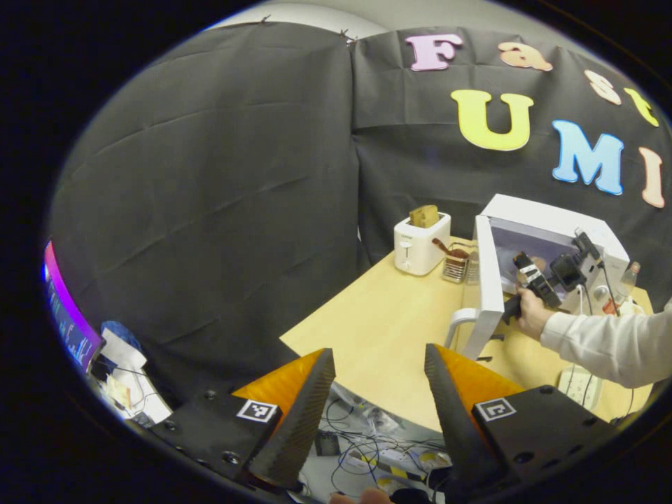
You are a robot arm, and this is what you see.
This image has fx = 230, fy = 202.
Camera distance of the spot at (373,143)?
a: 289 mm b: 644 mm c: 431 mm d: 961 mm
d
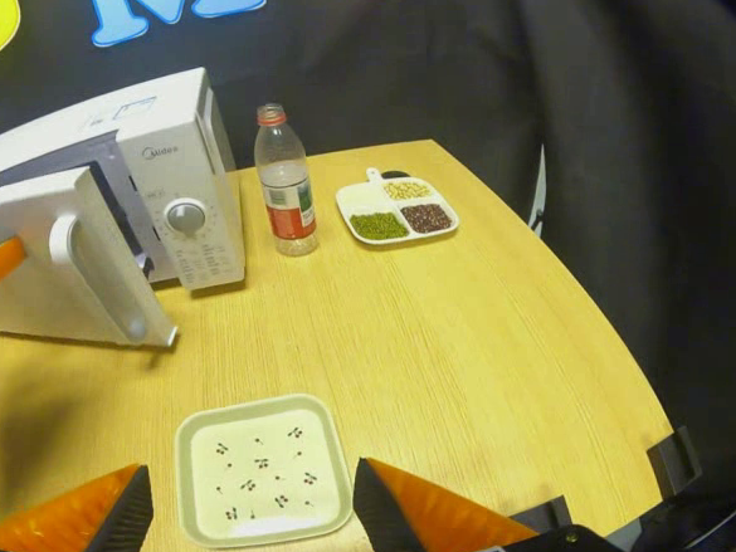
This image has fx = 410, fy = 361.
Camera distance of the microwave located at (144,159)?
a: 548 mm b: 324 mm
b
